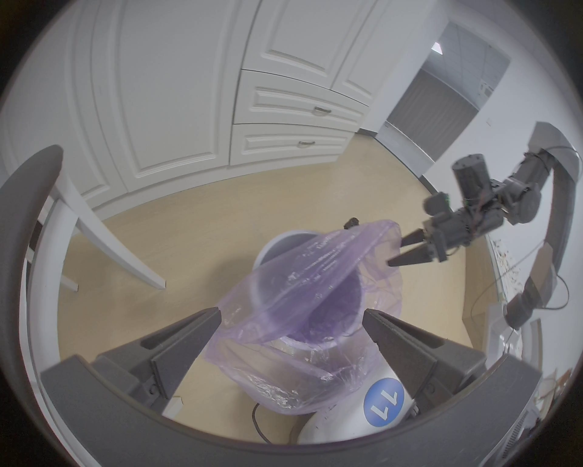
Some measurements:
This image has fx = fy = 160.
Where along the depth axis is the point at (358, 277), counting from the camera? Approx. 31.3 centimetres.
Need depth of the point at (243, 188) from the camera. Approx. 66.8 centimetres.
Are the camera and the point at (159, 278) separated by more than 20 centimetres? Yes.
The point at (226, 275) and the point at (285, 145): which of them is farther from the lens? The point at (285, 145).
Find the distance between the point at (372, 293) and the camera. Approx. 29.1 centimetres.
